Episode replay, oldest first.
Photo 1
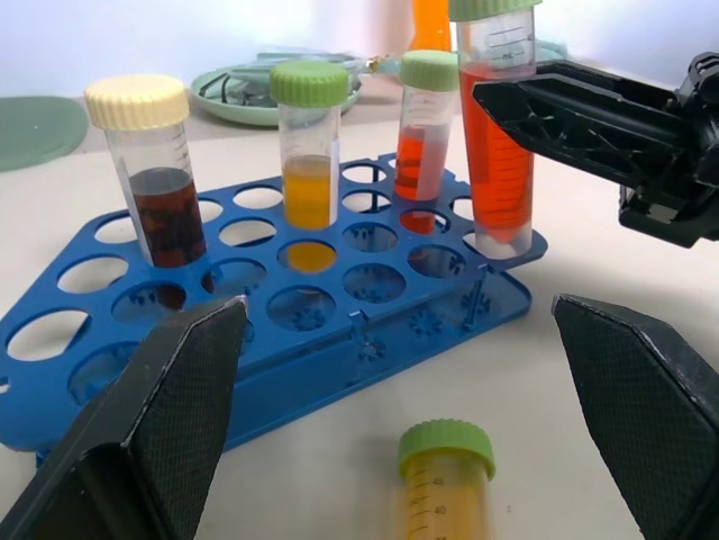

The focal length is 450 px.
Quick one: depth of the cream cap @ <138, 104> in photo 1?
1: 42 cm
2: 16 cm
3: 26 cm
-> 2
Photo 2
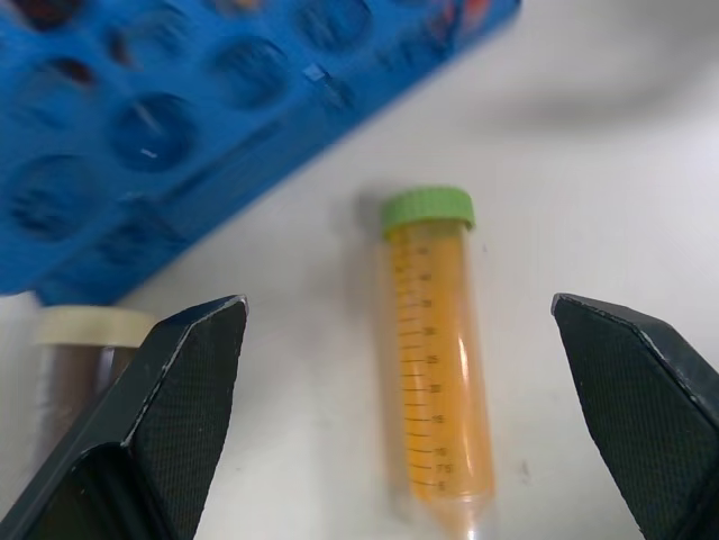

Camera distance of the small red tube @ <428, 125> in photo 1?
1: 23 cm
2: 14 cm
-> 1
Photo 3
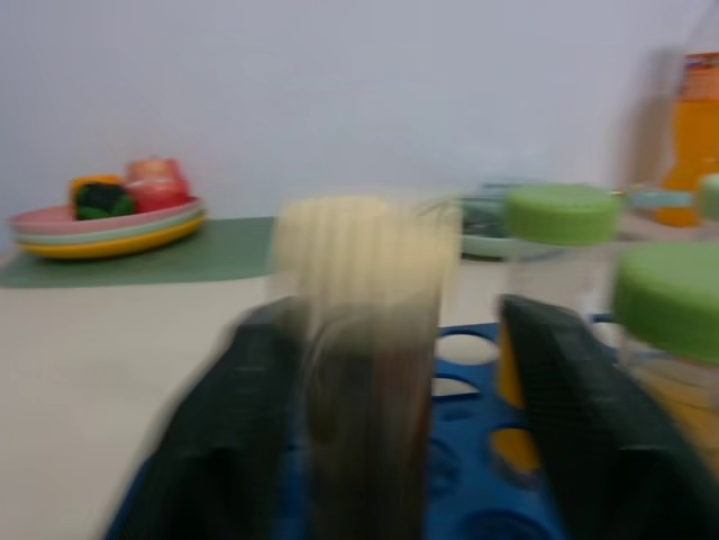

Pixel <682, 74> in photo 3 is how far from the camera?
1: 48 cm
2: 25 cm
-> 1
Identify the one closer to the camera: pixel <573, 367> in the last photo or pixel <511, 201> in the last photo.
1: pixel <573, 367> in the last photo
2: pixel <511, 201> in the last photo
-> 1
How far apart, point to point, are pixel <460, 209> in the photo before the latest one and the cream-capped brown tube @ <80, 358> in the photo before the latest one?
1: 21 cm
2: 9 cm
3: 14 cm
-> 3
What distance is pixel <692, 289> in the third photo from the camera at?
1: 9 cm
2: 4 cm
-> 1
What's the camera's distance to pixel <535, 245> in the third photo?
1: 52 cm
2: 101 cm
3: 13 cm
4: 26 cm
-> 3
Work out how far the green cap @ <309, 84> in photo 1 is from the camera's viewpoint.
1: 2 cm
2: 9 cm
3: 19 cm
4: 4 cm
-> 3
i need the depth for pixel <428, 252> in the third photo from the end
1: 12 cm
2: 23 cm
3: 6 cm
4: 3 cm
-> 2
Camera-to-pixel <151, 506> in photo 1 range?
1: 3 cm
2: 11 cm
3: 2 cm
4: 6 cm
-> 4
